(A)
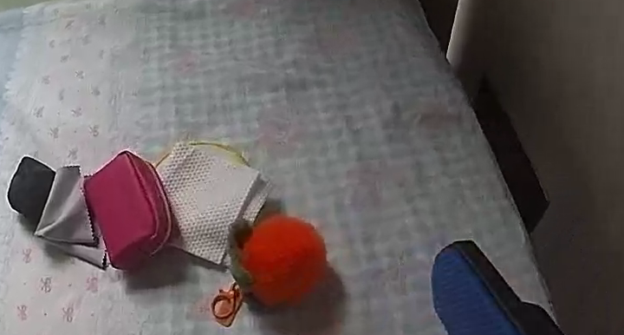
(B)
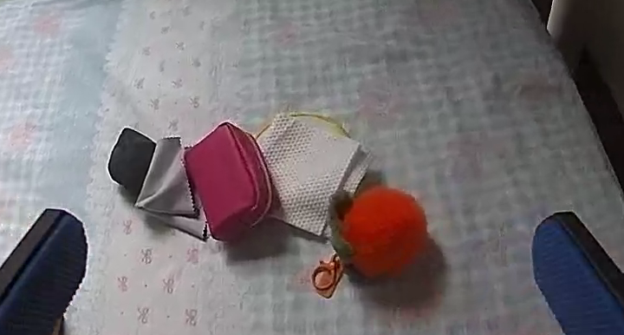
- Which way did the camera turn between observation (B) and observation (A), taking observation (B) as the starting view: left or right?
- right
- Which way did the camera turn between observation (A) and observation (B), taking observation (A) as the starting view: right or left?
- left
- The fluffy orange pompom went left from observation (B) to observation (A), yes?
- yes
